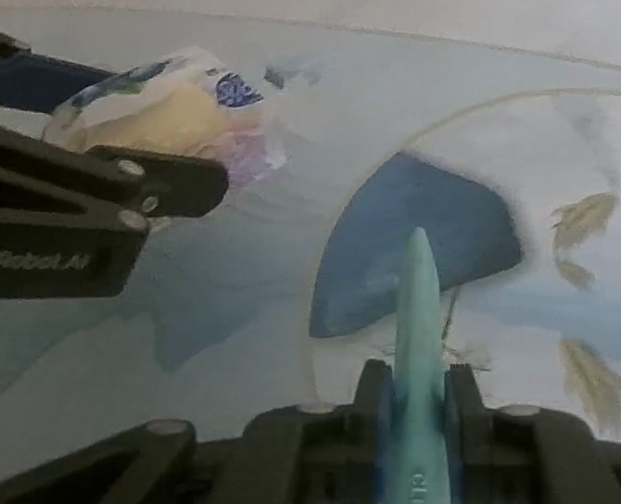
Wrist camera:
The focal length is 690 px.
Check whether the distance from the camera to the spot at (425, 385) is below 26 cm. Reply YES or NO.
YES

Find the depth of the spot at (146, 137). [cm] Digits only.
18.8

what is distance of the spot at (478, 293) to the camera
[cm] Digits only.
24.3

